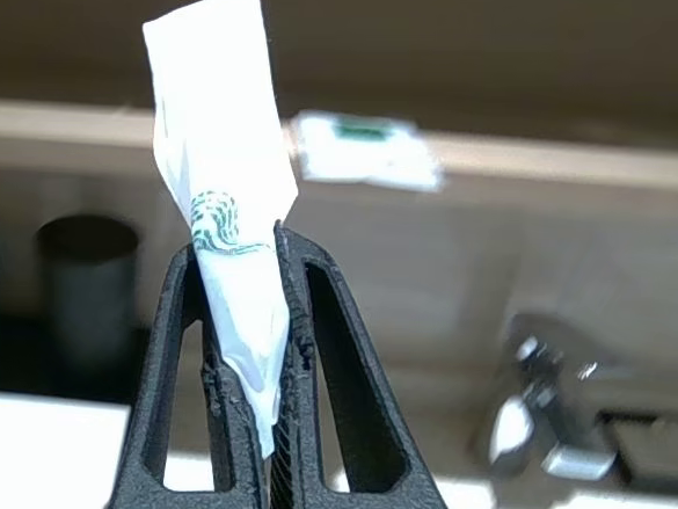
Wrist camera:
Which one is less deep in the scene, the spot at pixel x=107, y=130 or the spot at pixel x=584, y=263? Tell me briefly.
It looks like the spot at pixel x=107, y=130 is nearer.

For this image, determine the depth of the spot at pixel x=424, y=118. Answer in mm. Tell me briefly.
It's roughly 568 mm from the lens.

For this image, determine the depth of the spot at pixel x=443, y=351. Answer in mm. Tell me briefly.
Roughly 683 mm from the viewpoint.

